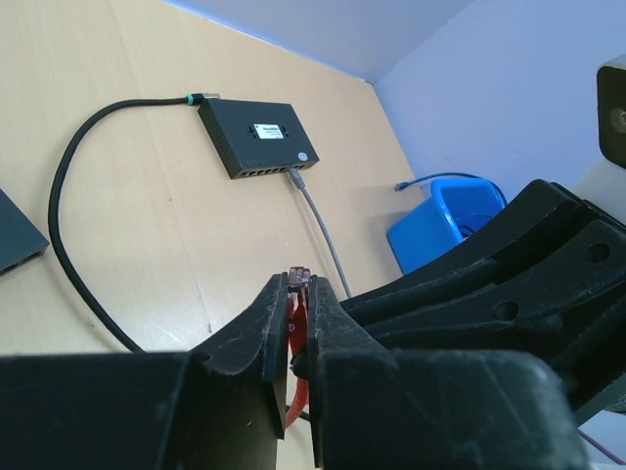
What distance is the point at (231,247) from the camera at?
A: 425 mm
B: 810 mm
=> A
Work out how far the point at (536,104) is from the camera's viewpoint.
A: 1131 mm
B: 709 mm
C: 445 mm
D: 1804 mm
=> B
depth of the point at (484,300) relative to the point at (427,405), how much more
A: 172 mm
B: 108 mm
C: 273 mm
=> B
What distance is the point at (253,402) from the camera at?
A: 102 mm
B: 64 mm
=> B
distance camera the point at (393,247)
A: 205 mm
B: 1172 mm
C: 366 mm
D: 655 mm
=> D
